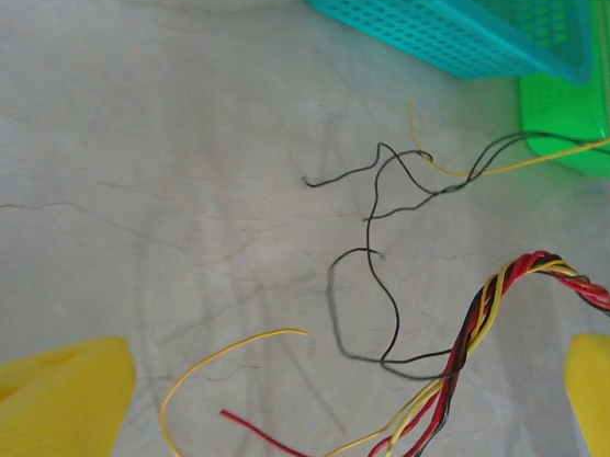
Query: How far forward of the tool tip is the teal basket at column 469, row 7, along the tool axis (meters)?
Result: About 0.212 meters along the axis.
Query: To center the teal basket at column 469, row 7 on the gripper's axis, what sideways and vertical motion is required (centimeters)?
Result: You'd move 7.4 centimeters to the right and 6.1 centimeters up.
